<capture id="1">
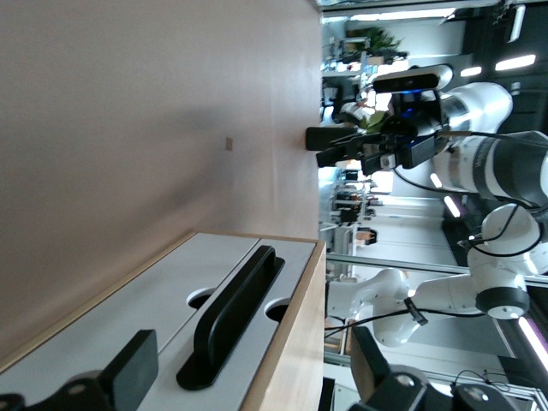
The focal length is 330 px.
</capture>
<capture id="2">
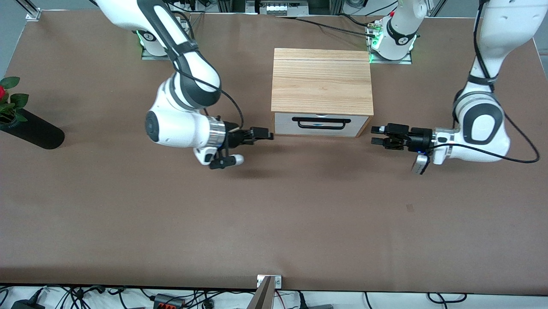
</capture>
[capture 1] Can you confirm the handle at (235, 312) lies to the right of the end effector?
nope
